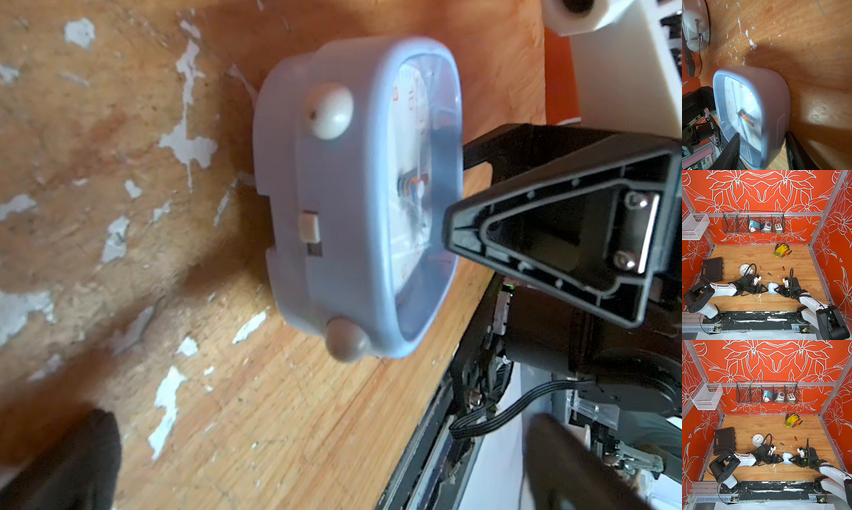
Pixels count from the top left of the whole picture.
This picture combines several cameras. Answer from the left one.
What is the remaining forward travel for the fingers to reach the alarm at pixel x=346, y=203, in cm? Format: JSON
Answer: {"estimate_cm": 2.8}
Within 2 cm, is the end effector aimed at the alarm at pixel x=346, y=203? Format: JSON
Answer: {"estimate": false}
